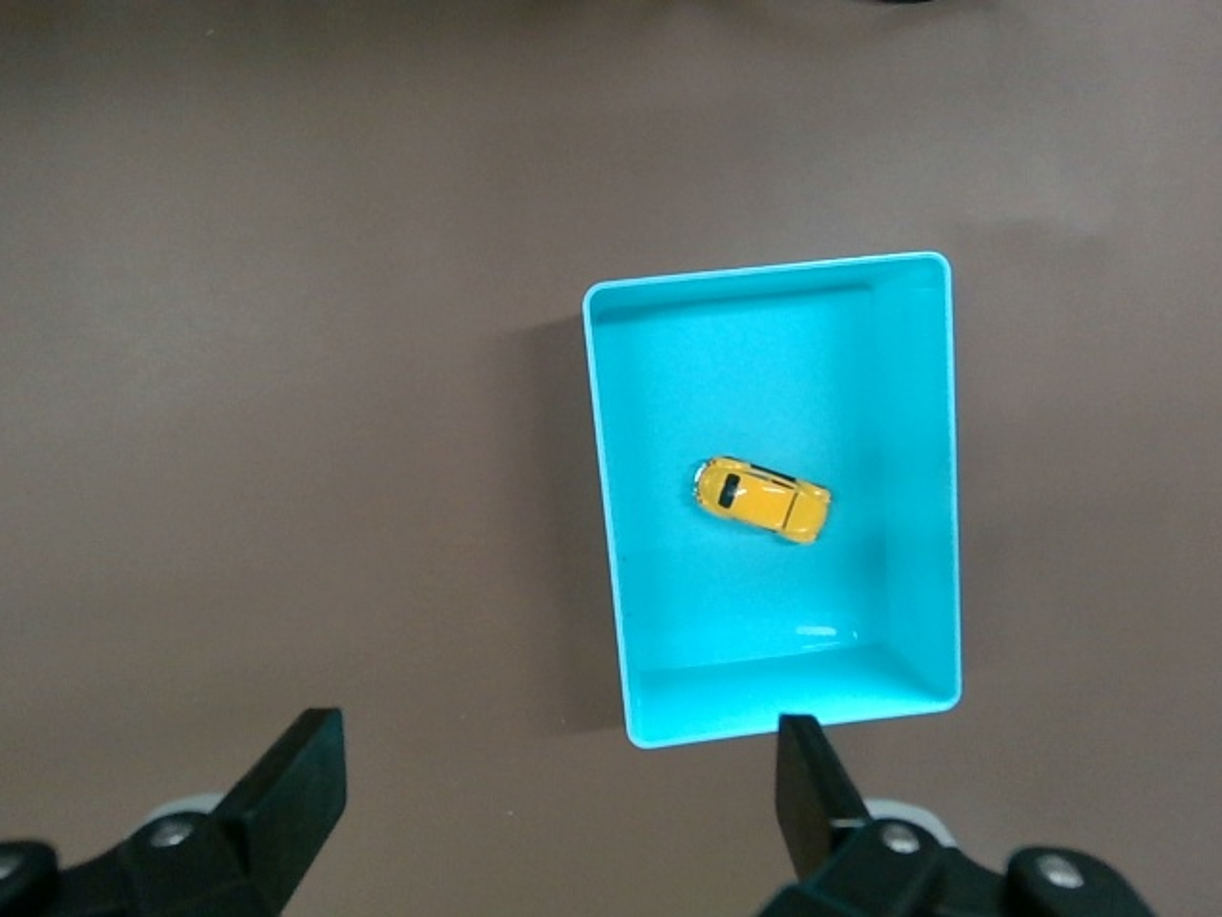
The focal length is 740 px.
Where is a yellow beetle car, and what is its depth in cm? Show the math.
Position in the image: (745, 491)
Opposite edges: (695, 477), (824, 519)
Apparent size = √((824 − 695)² + (519 − 477)²) = 136 px
True size ≈ 10.5 cm
Distance from the camera = focal length × true size ÷ apparent size = 740 × 10.5 ÷ 136 = 57.1 cm
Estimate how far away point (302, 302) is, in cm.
55.8
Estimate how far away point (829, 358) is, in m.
0.585
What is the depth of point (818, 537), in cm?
60.3
